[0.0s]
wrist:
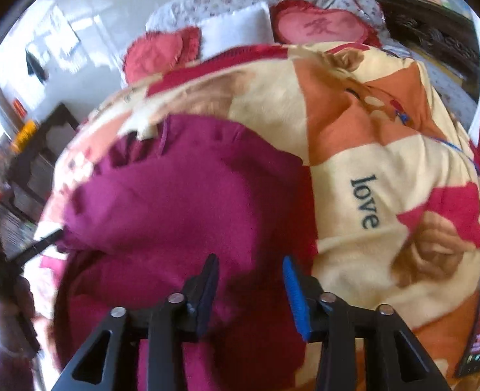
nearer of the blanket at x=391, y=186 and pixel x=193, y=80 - The blanket at x=391, y=186.
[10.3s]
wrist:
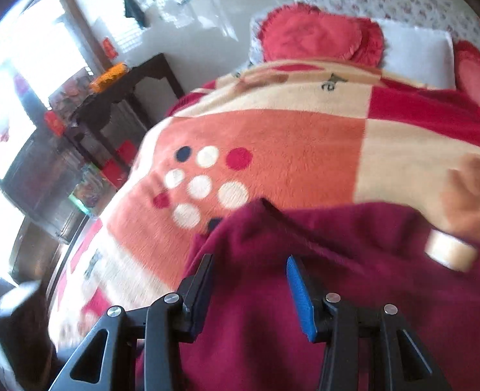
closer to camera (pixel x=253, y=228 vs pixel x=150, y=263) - Pixel x=253, y=228.
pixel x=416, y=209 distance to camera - 4 inches.
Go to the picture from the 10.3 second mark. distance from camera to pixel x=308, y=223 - 5 inches.
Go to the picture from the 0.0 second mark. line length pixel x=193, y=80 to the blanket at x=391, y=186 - 14 inches.
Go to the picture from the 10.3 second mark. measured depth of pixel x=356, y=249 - 5 inches.
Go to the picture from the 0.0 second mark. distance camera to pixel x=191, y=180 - 8 inches.
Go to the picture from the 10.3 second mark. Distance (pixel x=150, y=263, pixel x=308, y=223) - 7 inches.
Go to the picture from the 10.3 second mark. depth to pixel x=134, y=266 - 9 inches.
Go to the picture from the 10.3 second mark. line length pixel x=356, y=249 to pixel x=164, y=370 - 5 inches.
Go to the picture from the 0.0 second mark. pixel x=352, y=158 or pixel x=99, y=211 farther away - Pixel x=99, y=211.
